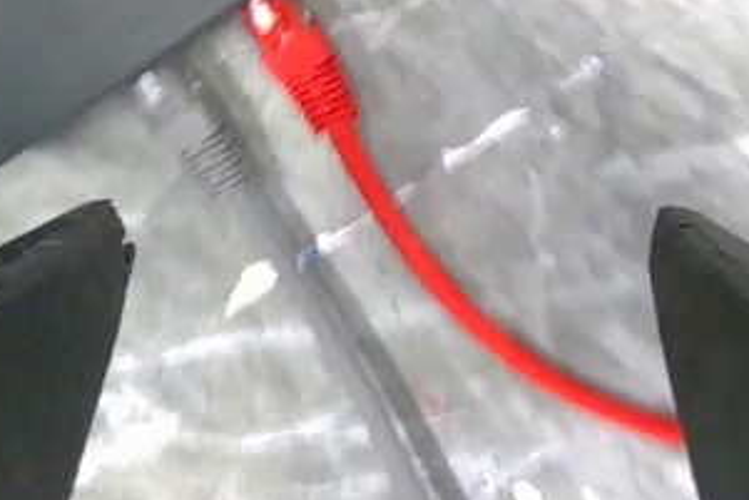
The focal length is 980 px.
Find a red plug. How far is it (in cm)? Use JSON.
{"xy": [297, 50], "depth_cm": 20.1}
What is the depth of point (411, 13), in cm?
21.3
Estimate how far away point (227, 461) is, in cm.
24.8
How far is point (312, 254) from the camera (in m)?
0.231
